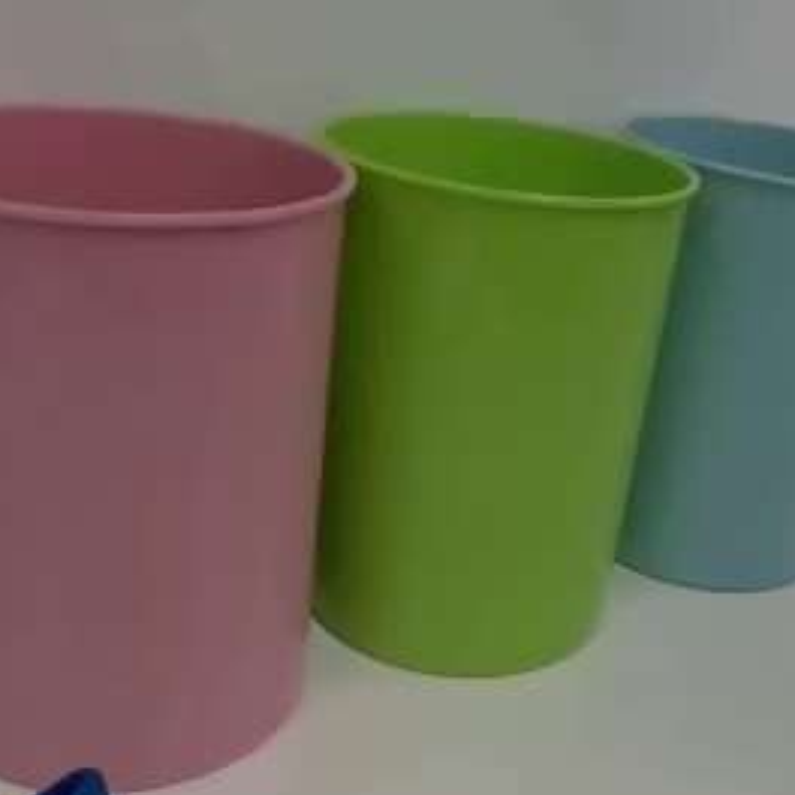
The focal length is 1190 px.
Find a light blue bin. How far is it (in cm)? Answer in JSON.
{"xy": [784, 290], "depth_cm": 56.4}
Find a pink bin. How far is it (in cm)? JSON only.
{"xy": [106, 399], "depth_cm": 37.4}
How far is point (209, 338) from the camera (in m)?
0.38
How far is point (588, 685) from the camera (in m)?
0.54
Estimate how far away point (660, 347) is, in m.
0.58
